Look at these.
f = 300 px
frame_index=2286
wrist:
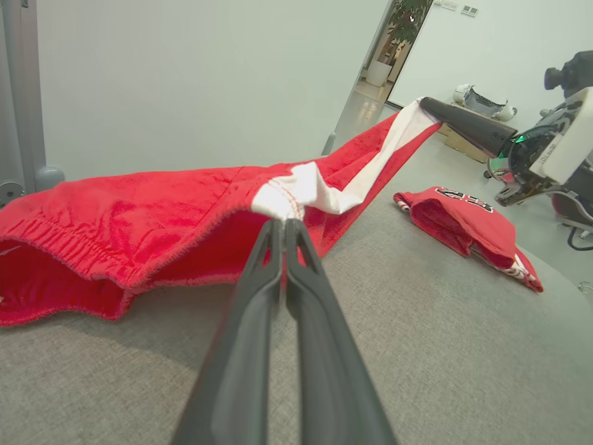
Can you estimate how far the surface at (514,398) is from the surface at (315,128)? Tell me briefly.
approx 38.5 inches
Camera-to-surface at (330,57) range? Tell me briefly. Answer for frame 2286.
About 35.6 inches from the camera.
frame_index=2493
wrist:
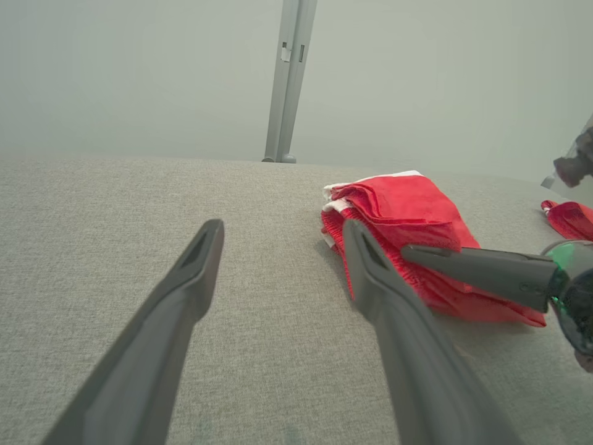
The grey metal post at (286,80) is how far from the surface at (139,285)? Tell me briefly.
Somewhere around 23.9 inches.
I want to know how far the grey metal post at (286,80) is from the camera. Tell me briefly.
Close to 27.0 inches.
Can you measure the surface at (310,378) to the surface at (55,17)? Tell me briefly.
Around 28.8 inches, point to point.
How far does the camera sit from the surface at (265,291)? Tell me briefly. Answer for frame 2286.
It's roughly 3.1 inches from the lens.
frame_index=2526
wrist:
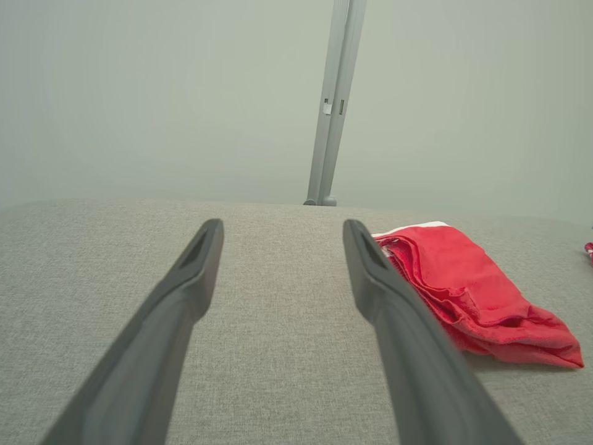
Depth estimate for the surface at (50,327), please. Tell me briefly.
About 9.2 inches from the camera.
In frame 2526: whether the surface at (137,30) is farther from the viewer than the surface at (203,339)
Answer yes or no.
yes
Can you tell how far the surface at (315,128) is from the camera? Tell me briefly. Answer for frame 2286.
Close to 42.5 inches.
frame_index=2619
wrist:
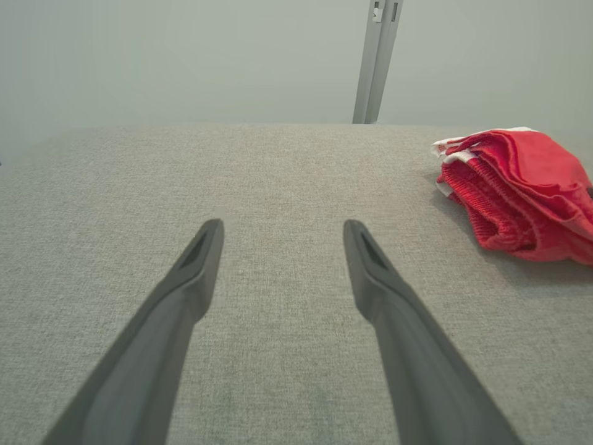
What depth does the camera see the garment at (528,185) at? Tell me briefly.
Estimated at 7.9 inches.
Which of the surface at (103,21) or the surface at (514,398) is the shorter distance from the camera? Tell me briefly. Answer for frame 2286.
Pretty sure it's the surface at (514,398).
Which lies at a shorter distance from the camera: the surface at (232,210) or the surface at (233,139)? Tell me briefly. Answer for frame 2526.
The surface at (232,210) is closest.
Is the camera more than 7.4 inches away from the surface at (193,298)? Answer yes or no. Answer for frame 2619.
no
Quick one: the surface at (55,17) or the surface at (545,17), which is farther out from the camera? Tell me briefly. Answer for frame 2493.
That's the surface at (545,17).
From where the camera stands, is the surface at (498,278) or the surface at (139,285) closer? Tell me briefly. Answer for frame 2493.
Pretty sure it's the surface at (498,278).
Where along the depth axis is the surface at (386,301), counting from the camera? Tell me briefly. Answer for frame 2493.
The depth is 3.2 inches.
